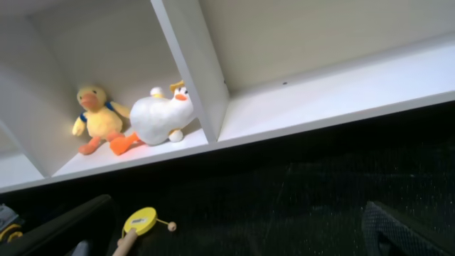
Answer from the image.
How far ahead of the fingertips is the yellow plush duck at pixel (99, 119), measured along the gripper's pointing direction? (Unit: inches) 12.8 in forward.
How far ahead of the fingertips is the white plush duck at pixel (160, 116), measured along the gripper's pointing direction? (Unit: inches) 9.3 in forward.
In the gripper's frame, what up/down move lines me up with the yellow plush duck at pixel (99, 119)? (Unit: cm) You'd move 11.9 cm down.
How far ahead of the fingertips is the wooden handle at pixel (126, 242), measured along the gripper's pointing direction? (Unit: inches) 5.0 in forward.
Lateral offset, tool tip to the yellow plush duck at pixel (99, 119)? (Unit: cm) Close to 24.9 cm to the left.
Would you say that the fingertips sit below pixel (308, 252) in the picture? Nope.
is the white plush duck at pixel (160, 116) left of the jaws yep
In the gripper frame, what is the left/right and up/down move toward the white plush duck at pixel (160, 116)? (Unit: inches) You'd move 4.0 in to the left and 2.8 in down.
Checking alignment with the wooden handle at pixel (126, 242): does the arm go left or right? Left, that's it.
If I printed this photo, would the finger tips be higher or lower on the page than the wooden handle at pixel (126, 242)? In the photo, the finger tips appear higher than the wooden handle at pixel (126, 242).
